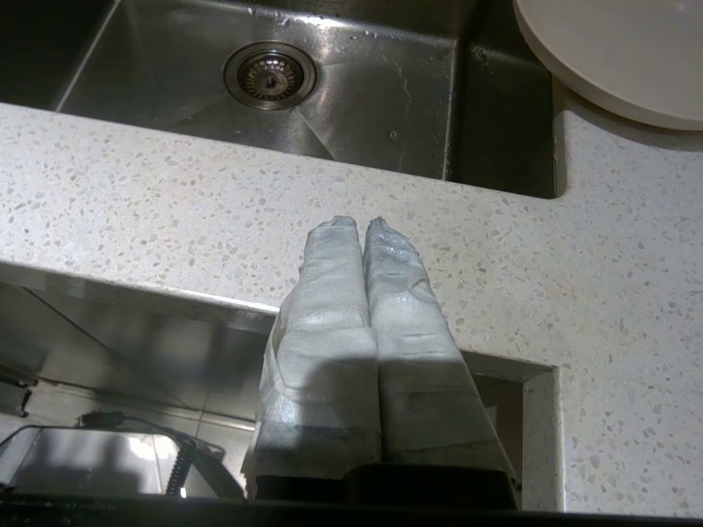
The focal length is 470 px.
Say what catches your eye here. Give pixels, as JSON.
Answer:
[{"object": "strainer drain", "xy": [269, 74]}, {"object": "off-white plate", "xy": [647, 58]}]

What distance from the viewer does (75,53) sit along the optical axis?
1.806 feet

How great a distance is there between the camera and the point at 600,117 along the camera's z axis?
12.35 inches

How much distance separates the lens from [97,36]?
0.58m

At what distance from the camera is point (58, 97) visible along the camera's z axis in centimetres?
53.1

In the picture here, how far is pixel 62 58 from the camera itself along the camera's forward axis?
0.53 m
